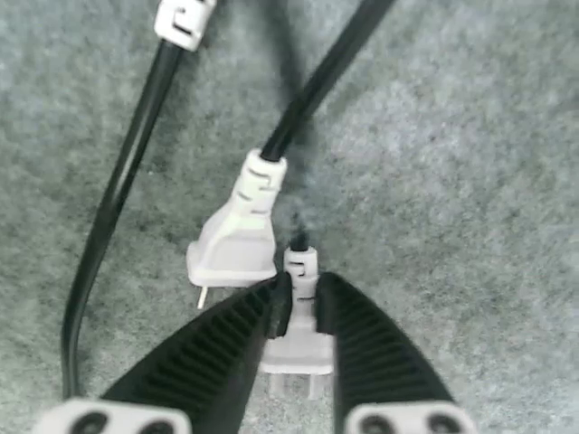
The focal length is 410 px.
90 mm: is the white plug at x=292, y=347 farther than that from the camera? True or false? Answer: true
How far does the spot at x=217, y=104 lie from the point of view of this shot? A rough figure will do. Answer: ~113 mm
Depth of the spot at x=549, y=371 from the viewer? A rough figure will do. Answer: ~161 mm
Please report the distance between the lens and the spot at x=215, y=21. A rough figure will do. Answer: ~104 mm
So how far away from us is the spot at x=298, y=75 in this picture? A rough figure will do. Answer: ~110 mm
